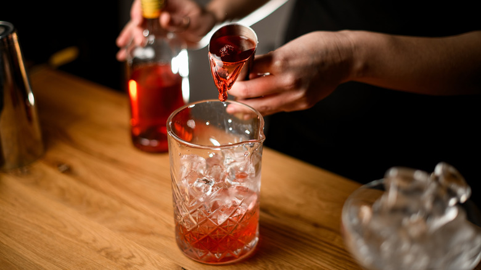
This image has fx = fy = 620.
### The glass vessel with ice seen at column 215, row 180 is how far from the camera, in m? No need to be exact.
0.59

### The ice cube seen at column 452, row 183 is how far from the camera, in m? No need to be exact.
0.50

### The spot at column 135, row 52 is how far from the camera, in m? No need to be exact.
0.76

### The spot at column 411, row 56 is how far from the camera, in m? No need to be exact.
0.73

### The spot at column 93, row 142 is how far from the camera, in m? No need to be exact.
0.79

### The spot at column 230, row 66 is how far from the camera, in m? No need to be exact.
0.59

